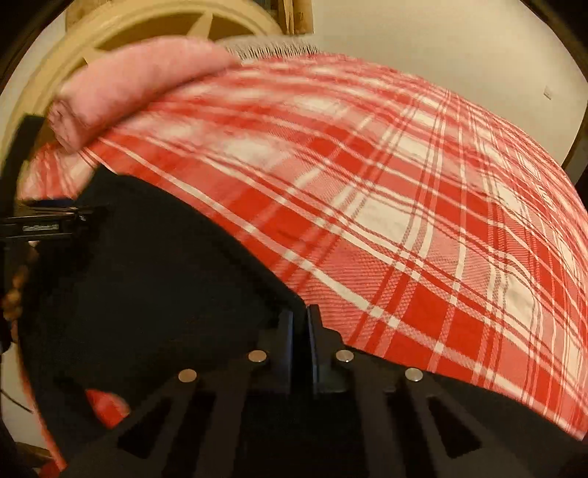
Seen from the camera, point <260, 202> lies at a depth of 200 mm.
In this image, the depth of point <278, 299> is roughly 136 mm.
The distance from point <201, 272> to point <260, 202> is 84 mm.
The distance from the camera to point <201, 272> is 153 mm.
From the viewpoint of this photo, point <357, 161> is 239 mm away.
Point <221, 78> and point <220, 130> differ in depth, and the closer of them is point <220, 130>.
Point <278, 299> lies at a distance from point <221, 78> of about 657 mm.
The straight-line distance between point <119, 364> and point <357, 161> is 298 mm.
